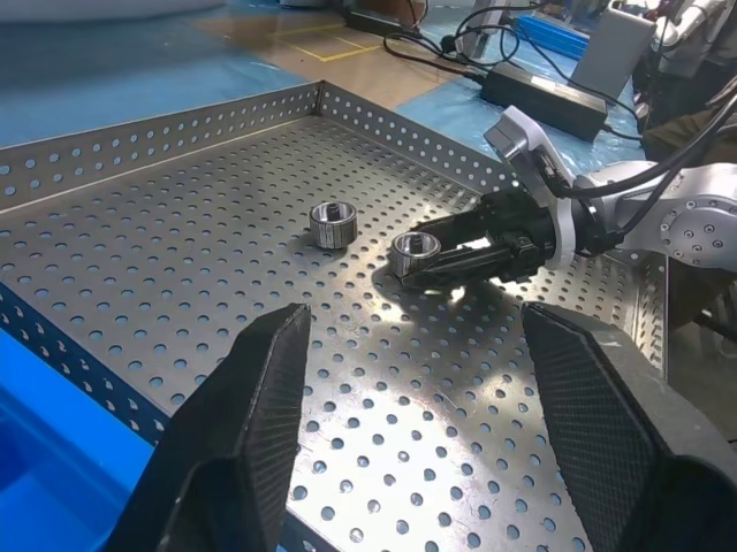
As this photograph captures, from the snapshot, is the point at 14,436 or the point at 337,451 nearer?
the point at 14,436

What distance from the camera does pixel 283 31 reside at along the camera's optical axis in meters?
0.739

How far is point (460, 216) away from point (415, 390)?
15.4cm

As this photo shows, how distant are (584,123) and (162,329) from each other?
70.7 cm

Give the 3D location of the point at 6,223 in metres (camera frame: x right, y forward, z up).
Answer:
(-0.217, 0.264, 0.032)

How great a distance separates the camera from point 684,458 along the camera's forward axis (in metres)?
0.058

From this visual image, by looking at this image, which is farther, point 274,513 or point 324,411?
point 324,411

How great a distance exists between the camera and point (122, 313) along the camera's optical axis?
23.6 cm

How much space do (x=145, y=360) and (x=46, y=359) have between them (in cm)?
4.0

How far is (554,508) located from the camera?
209mm

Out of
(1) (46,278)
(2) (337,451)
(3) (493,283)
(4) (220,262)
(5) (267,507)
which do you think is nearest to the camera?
(5) (267,507)

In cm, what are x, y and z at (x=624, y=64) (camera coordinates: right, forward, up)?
(52.4, 92.2, 43.9)

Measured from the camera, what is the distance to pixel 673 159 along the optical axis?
0.263m

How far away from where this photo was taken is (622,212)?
0.311m

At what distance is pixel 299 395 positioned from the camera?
95 millimetres

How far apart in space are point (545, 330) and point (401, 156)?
0.417m

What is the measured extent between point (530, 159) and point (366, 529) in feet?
0.763

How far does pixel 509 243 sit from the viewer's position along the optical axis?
0.997ft

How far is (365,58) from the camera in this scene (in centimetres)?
74.2

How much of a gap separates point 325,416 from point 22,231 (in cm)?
21.1

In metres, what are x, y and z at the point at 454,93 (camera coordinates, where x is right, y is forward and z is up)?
(0.132, 0.712, 0.290)

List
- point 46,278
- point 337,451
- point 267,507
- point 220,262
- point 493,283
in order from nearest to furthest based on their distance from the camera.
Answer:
point 267,507 < point 337,451 < point 46,278 < point 220,262 < point 493,283
